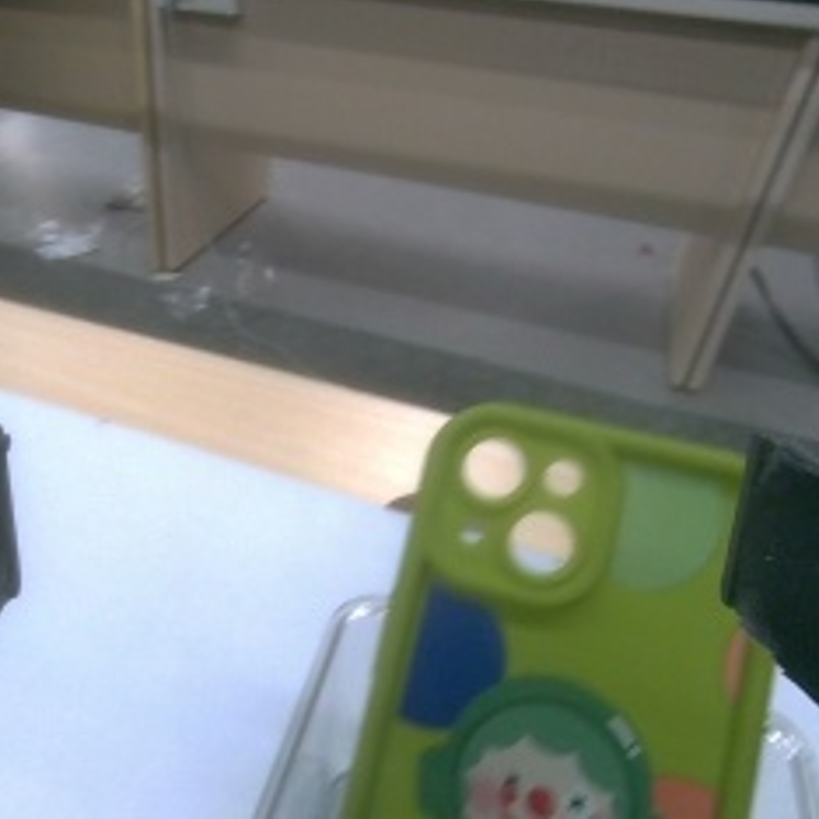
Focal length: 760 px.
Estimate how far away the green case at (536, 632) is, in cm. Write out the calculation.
Real span ≈ 7.8 cm
Edges: (393, 604), (767, 679)
Apparent span = √((767 − 393)² + (679 − 604)²) = 381 px
Depth = focal length × real span / apparent span = 760 × 7.8 / 381 = 15.6 cm
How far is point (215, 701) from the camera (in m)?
0.237
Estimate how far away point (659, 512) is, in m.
0.166
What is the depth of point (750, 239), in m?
1.338
